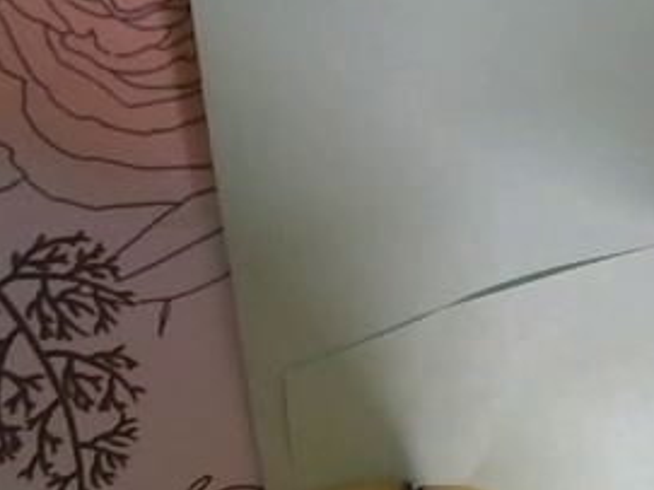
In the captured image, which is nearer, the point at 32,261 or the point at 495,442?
the point at 32,261

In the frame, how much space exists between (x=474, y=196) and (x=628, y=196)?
1.9cm

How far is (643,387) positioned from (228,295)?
5.1cm

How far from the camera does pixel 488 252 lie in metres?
0.092

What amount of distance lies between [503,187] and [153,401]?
0.038 metres

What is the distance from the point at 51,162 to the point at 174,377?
21 millimetres

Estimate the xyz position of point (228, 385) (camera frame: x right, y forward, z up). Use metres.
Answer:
(-0.009, 0.084, -0.012)

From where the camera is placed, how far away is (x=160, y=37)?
2.90 inches

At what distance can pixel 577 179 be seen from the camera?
0.094m

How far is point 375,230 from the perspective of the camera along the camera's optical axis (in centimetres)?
8.6

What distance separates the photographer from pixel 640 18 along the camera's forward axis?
9.3 cm

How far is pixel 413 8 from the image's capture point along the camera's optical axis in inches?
3.23

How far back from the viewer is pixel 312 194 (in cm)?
8.3

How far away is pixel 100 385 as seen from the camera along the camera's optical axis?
7.9cm

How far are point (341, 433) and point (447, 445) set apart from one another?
12 mm

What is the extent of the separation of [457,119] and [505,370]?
0.089 feet

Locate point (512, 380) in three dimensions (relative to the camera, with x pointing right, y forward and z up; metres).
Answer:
(0.019, 0.097, -0.014)

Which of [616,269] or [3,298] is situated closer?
[3,298]

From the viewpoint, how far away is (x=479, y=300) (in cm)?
9.3

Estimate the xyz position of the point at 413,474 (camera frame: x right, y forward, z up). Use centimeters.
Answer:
(0.9, 9.5, -2.3)
